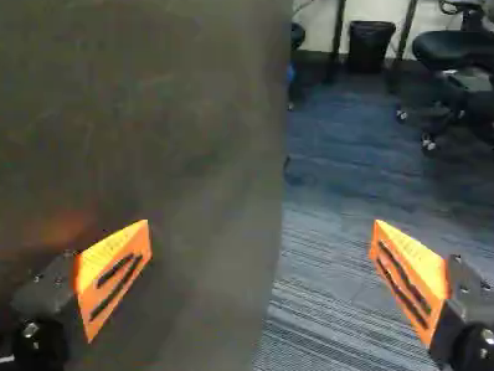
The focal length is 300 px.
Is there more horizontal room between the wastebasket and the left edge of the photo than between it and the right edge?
yes

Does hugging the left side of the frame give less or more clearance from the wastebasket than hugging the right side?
more

